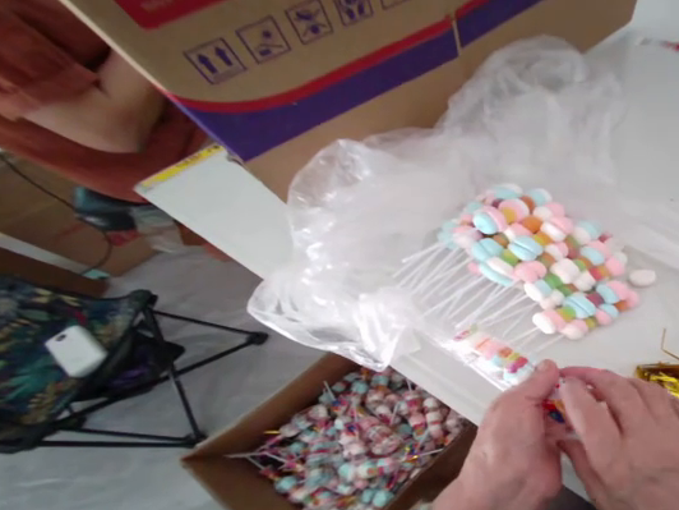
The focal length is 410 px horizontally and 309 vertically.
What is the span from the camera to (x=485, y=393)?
343 mm

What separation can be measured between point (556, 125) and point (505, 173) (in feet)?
0.34

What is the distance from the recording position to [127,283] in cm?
165.9

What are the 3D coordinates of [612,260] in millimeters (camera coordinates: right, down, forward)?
(240, 0, 327)

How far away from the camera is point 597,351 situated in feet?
1.04

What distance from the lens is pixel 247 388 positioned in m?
1.21

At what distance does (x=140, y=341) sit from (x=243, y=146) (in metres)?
0.72

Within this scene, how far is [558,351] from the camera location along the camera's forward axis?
33.5 cm

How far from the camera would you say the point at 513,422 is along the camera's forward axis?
0.23m

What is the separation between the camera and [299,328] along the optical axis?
1.417ft

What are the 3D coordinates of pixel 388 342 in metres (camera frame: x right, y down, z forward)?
(0.037, 0.099, 0.367)

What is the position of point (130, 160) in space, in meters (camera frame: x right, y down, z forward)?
(-0.294, -0.188, 0.887)

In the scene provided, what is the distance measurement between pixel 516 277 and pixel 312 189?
231 mm

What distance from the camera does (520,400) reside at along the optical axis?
24.4 cm

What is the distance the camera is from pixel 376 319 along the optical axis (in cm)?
36.1
